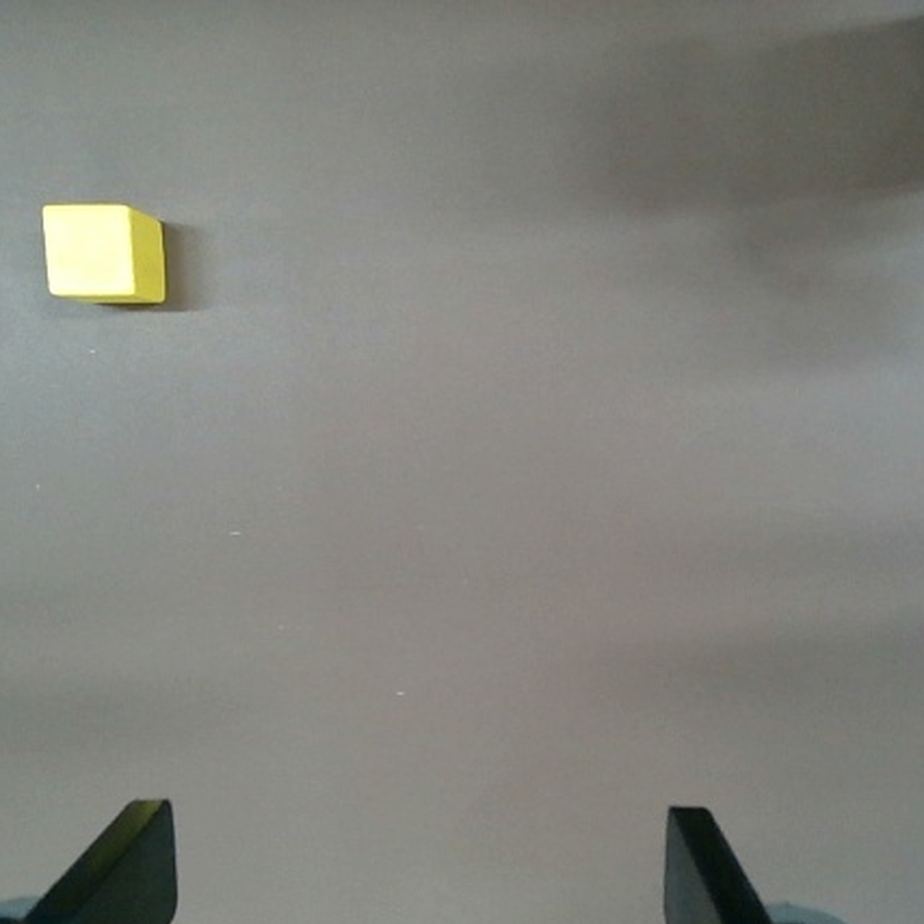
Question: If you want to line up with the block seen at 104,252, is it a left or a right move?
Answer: left

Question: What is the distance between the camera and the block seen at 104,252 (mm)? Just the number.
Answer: 466

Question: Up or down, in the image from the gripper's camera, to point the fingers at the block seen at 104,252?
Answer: up

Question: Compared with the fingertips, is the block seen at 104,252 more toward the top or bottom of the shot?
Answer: top

